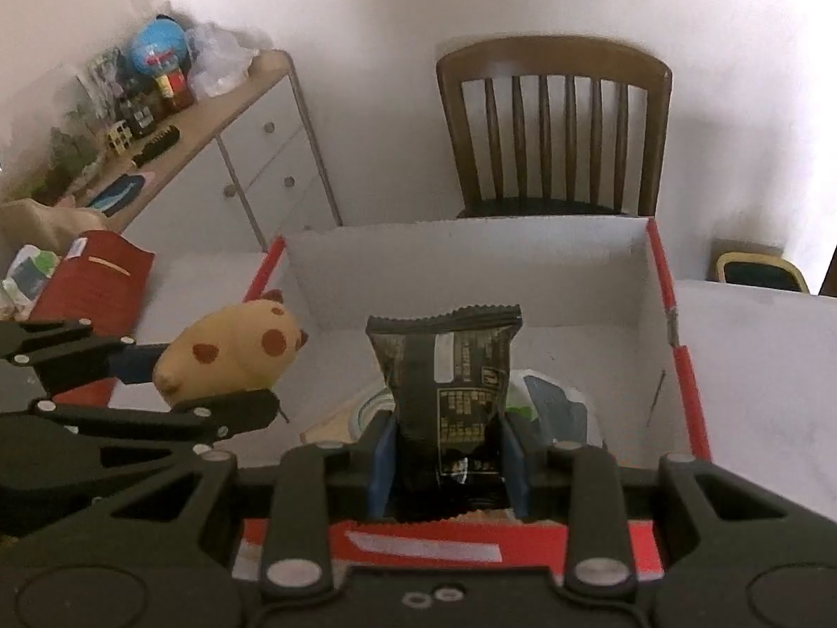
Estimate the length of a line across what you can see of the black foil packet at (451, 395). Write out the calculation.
Physical size ≈ 5.1 cm
Edge pixels: (443, 316), (463, 512)
Size in the image = √((463 − 443)² + (512 − 316)²) = 197 px
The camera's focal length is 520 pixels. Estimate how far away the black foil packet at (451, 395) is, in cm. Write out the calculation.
Distance = focal length × physical size ÷ size in the image = 520 × 5.1 ÷ 197 = 13.5 cm
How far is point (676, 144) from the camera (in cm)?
98.4
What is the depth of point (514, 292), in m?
0.394
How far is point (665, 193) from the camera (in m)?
1.072
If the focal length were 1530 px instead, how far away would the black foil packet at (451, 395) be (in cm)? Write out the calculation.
Distance = focal length × physical size ÷ size in the image = 1530 × 5.1 ÷ 197 = 39.6 cm
